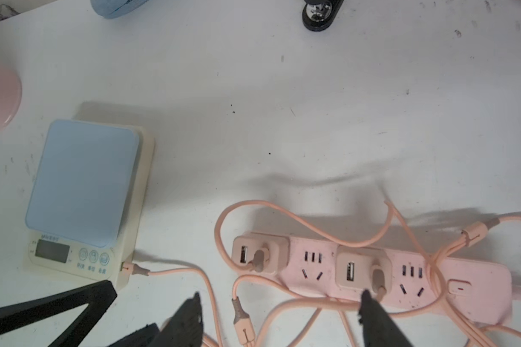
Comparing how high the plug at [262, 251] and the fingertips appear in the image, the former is higher.
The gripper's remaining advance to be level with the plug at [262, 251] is 4.2 in.
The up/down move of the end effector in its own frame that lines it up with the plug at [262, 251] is 3.1 in down.
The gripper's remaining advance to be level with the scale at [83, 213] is 7.6 in.
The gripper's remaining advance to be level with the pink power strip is 4.1 in.
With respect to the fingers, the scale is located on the left.
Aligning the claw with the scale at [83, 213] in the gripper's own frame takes 8.6 in to the left and 4.4 in down.
